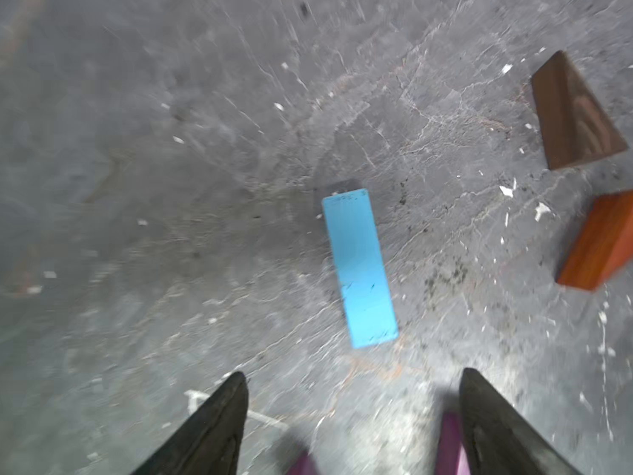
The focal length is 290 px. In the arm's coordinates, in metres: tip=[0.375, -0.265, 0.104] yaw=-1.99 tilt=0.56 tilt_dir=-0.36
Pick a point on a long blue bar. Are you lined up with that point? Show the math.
Long blue bar: at (359, 269)
Going straight down, the gripper lands at: (357, 332)
Error right in the image ≈ 0.001 m
Error up in the image ≈ 0.034 m
Image right, in the arm's axes = (cos(yaw), sin(yaw)) = (cos(-1.99), sin(-1.99)) = (-0.407, -0.913)
Image up, in the arm's axes = (-sin(yaw), cos(yaw)) = (0.913, -0.407)
Move = error right × image right + error up × image up = 0.001 × (-0.407, -0.913) + 0.034 × (0.913, -0.407) = (0.031, -0.015) m
Target = tip + move = (0.375, -0.265) + (0.031, -0.015) = (0.406, -0.280) m
Distance to move = √(0.031² + (-0.015)²) = 0.034 m
Lined up (within 0.02 m)? 0.034 ≥ 0.02, so no
